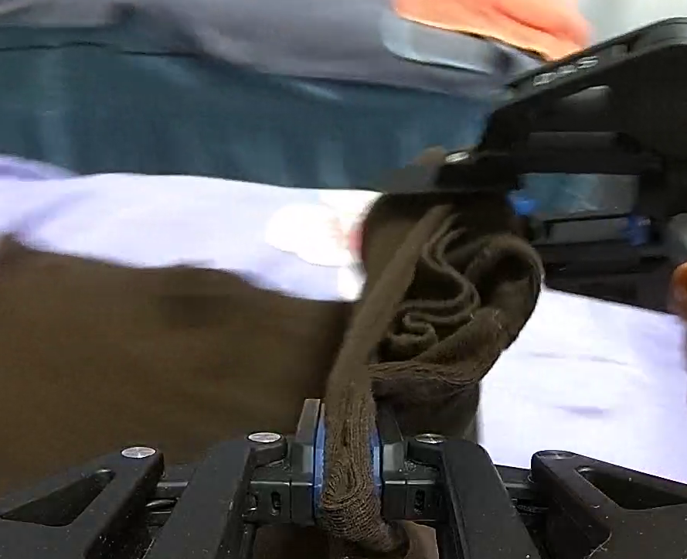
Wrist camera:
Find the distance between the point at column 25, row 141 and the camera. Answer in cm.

84.5 centimetres

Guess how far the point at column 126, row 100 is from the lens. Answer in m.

0.779 metres

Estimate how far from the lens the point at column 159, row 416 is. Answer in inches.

11.0 inches

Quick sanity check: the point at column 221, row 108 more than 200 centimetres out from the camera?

no

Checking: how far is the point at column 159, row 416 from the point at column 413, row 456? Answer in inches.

8.1 inches

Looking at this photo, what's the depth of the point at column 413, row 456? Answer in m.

0.108 metres

